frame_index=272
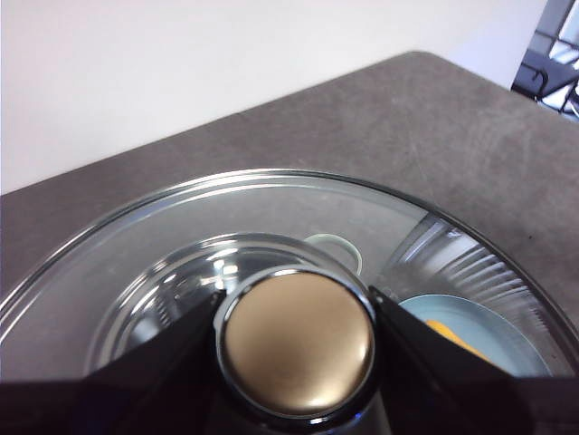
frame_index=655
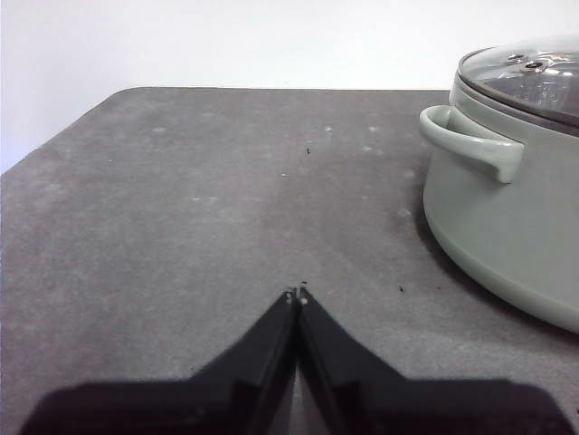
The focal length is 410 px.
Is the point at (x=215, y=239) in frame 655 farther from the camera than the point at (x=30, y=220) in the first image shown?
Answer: nope
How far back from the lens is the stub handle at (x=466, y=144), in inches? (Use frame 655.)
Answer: 9.4 in
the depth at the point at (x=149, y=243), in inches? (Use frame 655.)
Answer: 13.9 in
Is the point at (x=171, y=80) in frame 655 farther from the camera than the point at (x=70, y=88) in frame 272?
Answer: yep
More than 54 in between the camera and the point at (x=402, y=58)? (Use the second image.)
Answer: nope
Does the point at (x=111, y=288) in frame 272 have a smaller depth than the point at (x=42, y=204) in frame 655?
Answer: yep
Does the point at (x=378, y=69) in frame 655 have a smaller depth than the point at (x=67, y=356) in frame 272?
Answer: nope
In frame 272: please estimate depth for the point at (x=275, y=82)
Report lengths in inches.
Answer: 33.2 in
